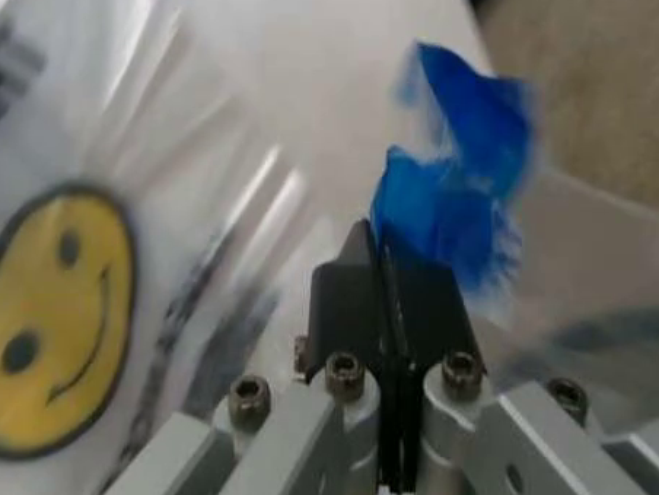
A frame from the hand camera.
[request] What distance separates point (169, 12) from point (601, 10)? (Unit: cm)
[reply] 64.1 cm
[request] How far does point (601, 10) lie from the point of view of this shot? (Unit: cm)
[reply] 67.7 cm
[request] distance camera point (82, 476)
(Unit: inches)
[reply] 10.5 in
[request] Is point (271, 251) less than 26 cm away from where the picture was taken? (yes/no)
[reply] no
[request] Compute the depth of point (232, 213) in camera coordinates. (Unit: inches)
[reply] 13.7 in
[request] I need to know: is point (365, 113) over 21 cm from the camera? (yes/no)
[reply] yes
